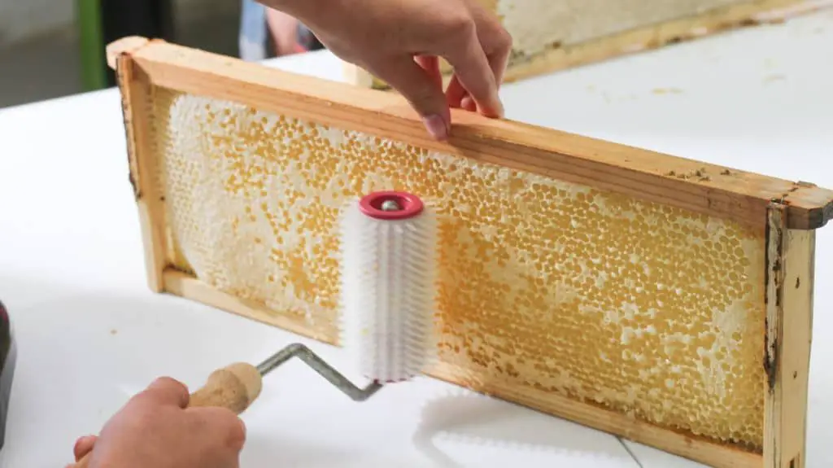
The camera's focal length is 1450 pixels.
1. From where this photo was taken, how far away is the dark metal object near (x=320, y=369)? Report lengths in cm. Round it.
approx. 89 cm
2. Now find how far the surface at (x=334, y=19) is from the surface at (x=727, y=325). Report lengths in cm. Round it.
approx. 27 cm
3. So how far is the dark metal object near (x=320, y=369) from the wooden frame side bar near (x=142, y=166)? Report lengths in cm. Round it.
approx. 18 cm
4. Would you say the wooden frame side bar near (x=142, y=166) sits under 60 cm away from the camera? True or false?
false
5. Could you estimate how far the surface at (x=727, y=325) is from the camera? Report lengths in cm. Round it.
approx. 78 cm
